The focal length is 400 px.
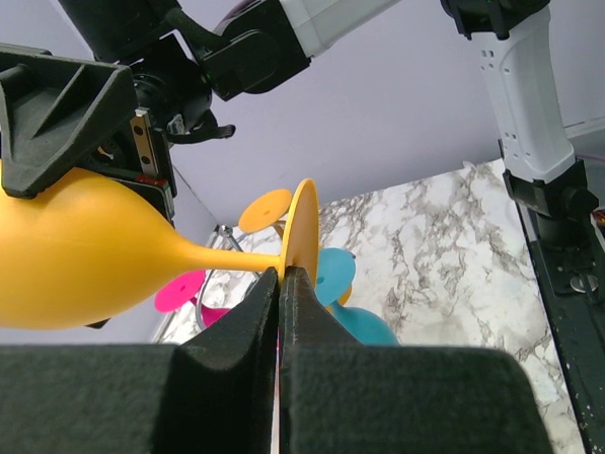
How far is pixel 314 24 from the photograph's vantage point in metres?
0.307

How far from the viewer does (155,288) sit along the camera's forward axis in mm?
177

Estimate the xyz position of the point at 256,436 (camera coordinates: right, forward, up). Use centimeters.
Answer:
(-0.8, 6.5, -3.5)

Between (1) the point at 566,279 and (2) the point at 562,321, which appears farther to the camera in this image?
(1) the point at 566,279

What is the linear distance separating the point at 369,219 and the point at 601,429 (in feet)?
1.666

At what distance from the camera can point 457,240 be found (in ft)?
2.173

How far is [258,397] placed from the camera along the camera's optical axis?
0.061m

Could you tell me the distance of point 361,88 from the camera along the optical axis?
798 mm

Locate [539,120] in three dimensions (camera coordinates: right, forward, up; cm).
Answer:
(25.7, 42.6, 11.6)

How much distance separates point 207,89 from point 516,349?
1.502 feet

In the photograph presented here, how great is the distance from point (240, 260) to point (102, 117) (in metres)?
0.093

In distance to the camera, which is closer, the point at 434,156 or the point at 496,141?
the point at 496,141

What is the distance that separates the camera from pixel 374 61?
757 mm

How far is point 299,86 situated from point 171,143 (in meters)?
0.590

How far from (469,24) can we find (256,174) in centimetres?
66.6

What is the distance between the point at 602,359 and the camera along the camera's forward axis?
430mm

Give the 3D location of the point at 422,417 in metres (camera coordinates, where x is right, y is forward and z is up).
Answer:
(0.009, 0.031, -0.015)

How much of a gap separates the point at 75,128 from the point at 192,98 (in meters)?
0.139

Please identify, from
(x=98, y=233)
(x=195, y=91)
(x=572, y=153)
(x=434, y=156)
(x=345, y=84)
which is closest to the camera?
(x=98, y=233)

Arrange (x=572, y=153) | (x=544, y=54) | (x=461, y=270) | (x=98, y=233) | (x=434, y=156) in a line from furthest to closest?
(x=434, y=156), (x=461, y=270), (x=572, y=153), (x=544, y=54), (x=98, y=233)

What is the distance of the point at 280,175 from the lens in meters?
0.984

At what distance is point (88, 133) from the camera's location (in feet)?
0.574

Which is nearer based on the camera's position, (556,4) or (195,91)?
(195,91)
